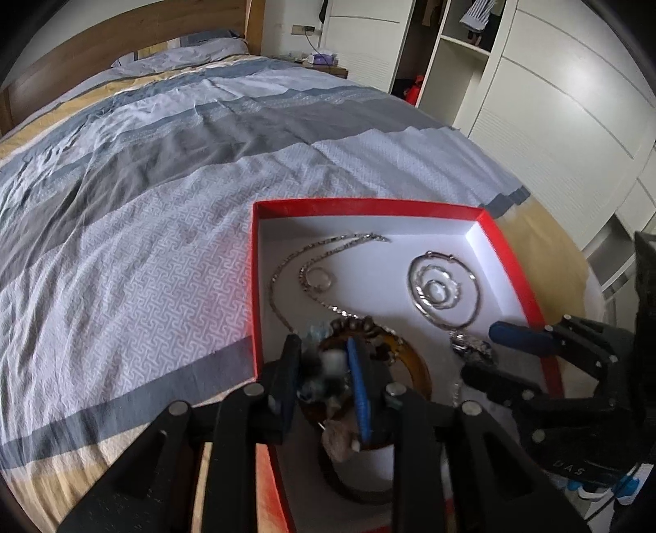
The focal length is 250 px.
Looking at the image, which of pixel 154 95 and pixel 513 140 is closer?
pixel 154 95

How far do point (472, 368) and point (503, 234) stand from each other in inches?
6.75

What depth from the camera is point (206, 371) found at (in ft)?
0.414

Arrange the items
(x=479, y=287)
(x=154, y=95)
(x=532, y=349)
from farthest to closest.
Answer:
(x=154, y=95), (x=479, y=287), (x=532, y=349)

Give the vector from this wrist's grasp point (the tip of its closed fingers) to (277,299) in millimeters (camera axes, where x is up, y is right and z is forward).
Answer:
(20, -30, 27)

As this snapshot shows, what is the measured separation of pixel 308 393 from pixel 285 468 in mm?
50

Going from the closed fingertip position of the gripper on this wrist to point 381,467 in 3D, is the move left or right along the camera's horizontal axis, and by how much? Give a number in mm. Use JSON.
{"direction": "right", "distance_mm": 32}

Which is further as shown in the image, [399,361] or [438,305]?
[438,305]

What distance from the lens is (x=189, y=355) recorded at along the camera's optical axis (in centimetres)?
12.9

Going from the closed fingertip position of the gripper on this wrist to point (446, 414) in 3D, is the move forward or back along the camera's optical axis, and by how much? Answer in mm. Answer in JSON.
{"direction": "back", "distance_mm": 66}

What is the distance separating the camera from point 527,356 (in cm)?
15.4

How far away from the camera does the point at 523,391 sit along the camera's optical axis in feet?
0.302

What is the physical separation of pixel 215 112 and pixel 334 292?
0.372 meters

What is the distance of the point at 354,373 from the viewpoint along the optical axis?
0.288ft

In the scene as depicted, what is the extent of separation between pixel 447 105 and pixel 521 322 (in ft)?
5.212

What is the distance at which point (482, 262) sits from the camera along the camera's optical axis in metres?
0.205

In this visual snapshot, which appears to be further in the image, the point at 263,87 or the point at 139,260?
the point at 263,87

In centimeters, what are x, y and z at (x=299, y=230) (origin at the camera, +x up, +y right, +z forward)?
(3.3, -1.9, 18.0)

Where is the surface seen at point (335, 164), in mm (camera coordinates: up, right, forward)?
(123, 12, 258)

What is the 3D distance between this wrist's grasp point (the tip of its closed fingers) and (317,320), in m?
0.026

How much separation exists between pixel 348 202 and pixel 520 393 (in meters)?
0.163

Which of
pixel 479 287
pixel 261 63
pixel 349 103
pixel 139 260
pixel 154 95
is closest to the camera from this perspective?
pixel 139 260

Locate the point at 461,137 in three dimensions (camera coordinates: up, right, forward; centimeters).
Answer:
(26.7, 26.4, 37.9)

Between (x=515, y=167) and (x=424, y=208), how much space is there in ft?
3.378

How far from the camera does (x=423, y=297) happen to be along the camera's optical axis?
17.6 cm

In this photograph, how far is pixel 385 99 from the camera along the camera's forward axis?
44.6 centimetres

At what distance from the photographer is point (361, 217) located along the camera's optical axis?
18.3 centimetres
